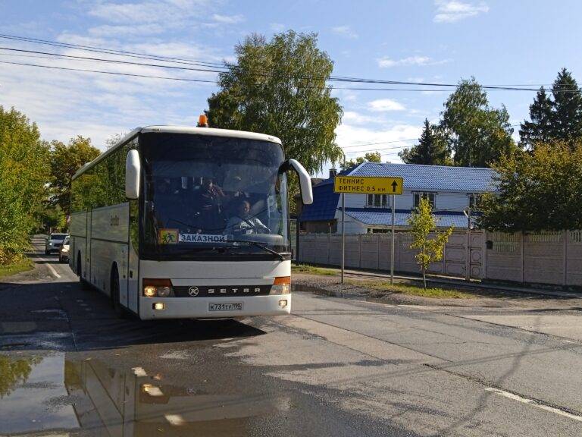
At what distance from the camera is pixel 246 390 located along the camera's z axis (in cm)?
698

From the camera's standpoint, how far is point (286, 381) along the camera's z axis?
24.3 feet

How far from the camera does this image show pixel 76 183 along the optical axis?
1922 centimetres

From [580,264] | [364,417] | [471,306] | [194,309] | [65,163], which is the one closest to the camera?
[364,417]

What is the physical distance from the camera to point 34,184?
3498cm

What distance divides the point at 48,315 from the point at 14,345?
11.4 feet

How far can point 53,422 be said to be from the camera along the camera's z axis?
5762mm

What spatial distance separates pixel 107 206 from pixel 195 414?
7773mm

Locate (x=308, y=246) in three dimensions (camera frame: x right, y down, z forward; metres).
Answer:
(1.11, 1.74, 41.88)

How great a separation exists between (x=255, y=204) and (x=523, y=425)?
17.3 ft

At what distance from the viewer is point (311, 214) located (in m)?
55.8

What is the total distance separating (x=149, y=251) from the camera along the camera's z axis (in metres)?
9.54

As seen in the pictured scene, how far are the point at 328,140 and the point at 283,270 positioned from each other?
34501mm

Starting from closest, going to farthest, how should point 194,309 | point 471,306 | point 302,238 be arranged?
point 194,309
point 471,306
point 302,238

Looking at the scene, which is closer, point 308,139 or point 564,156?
point 564,156

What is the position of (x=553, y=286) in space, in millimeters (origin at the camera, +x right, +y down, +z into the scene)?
(8576, 2217, 22120)

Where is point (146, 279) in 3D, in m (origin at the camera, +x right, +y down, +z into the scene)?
(-2.08, 0.88, 9.52)

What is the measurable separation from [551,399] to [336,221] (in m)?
45.2

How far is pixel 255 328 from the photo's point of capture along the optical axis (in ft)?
37.0

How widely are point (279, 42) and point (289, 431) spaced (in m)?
40.0

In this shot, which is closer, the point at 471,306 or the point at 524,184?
the point at 471,306

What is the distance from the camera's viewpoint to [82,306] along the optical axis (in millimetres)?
14385

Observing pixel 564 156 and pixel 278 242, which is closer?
pixel 278 242
